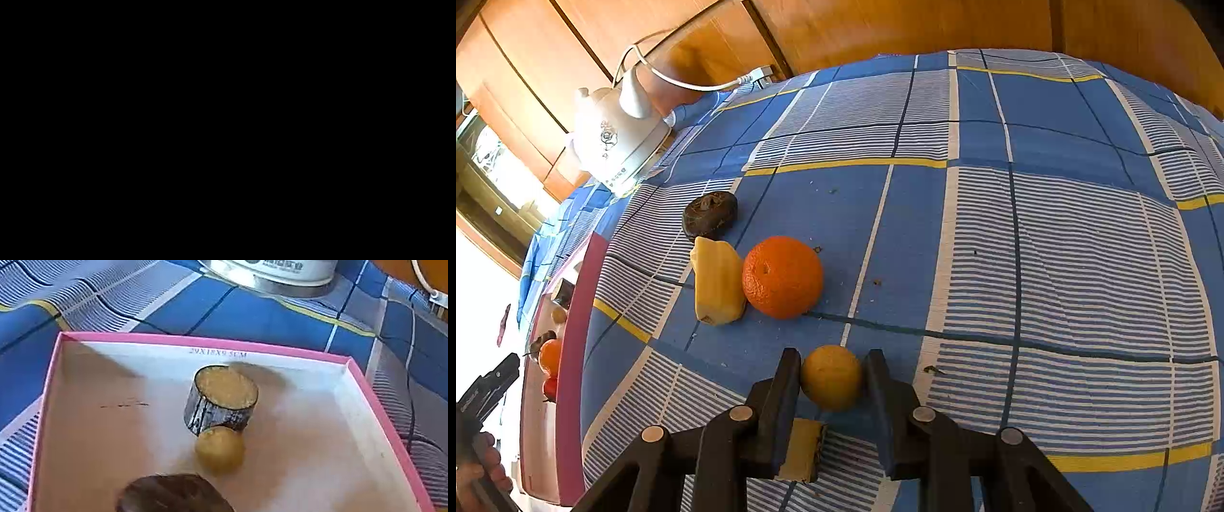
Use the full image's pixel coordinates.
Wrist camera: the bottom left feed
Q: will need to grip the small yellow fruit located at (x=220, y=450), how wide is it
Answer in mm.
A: 25
